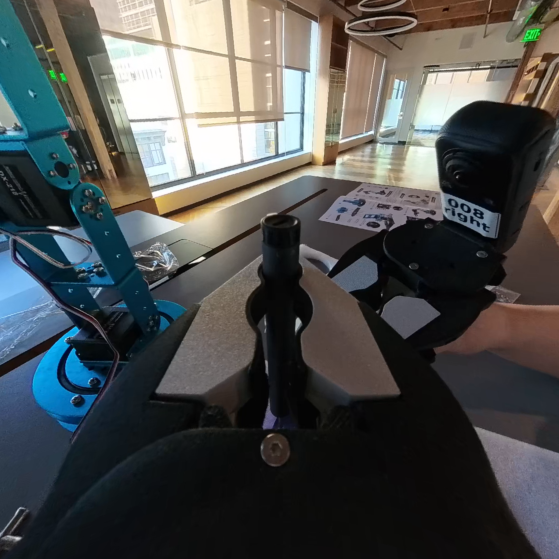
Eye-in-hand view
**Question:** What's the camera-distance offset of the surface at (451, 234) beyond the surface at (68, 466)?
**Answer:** 124 mm

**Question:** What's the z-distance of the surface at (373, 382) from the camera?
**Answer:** 67 mm

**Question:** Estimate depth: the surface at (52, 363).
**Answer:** 203 mm

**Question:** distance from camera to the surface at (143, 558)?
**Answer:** 39 mm

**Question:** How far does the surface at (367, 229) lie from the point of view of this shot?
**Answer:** 579 mm

